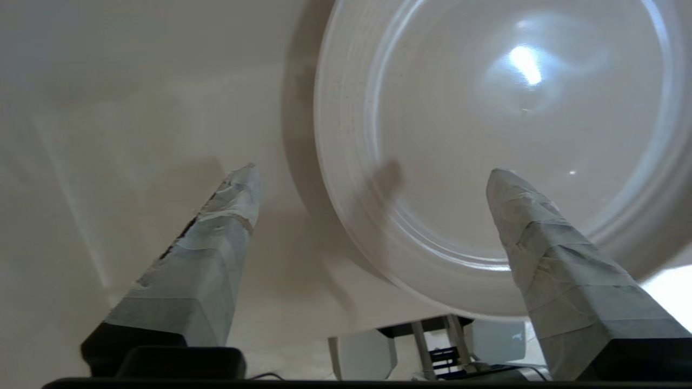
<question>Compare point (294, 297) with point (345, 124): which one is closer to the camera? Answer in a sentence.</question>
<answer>Point (345, 124) sits closer.</answer>
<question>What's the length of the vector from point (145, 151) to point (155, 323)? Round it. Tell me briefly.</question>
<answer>Roughly 12 cm.</answer>
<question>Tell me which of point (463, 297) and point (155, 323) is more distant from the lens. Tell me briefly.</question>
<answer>Point (463, 297), by depth.</answer>
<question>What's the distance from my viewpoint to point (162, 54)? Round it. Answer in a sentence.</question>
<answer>Its depth is about 16 cm.</answer>
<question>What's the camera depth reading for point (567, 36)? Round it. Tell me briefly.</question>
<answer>About 17 cm.</answer>
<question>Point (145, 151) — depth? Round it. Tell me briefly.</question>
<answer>Depth: 17 cm.</answer>
